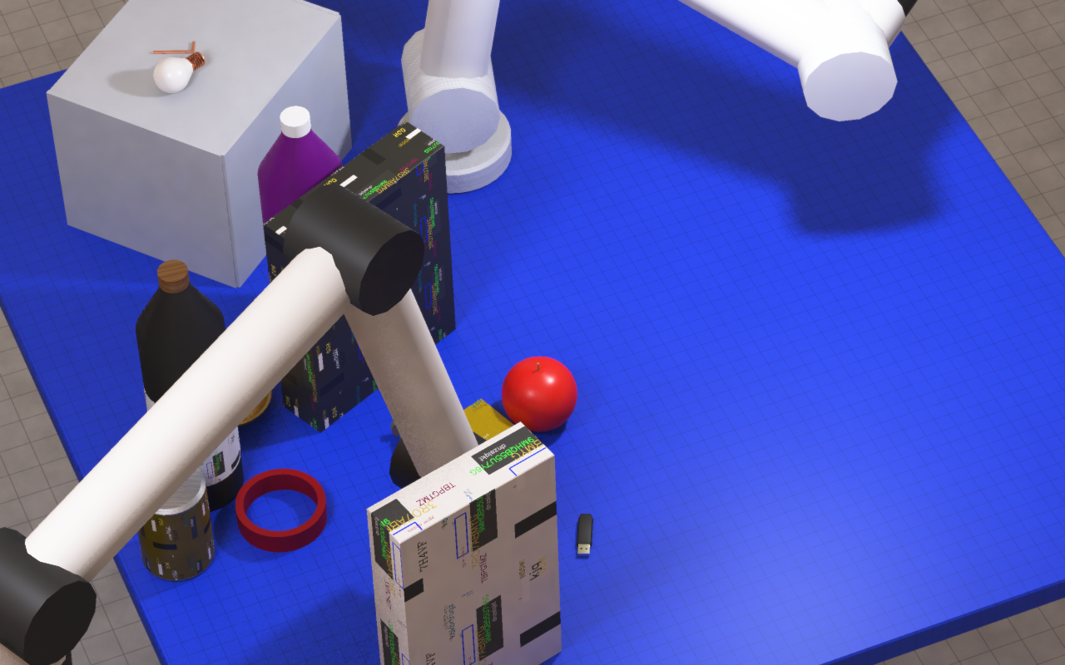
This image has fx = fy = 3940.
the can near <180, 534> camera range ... 12.8 feet.
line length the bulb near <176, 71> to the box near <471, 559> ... 2.4 feet.
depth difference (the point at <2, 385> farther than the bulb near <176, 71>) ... 3.8 feet.
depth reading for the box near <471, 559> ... 12.1 feet.
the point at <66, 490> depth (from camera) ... 17.0 feet.
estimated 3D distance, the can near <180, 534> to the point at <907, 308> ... 2.7 feet.
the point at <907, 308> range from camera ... 13.7 feet.
